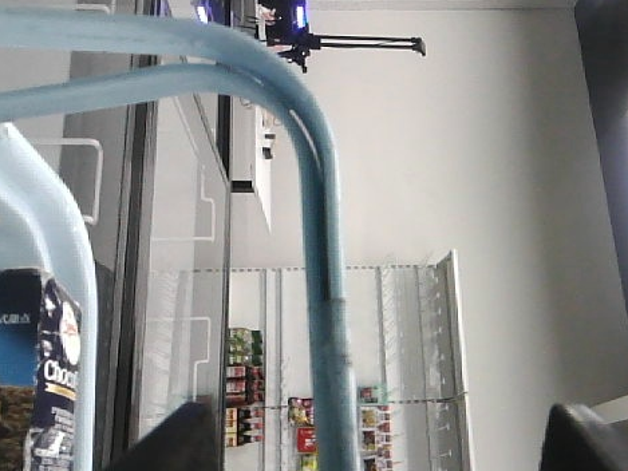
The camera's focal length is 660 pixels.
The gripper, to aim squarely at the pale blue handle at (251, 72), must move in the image up.
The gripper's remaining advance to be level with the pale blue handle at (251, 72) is 70 mm.
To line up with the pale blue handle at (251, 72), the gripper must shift left.
